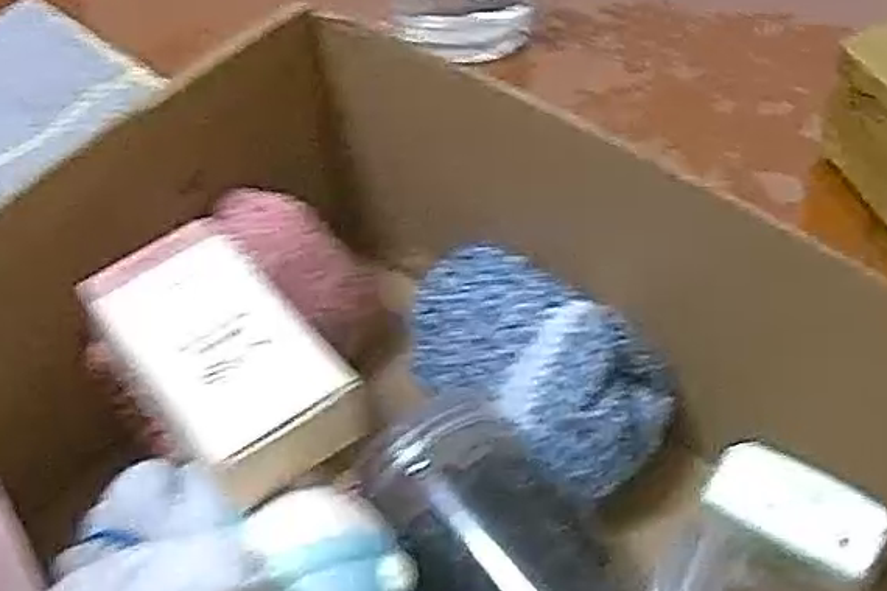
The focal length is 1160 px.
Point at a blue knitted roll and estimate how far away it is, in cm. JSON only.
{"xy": [501, 332], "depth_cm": 33.1}
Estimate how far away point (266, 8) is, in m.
0.51
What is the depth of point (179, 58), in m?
0.49
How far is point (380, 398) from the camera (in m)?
0.37
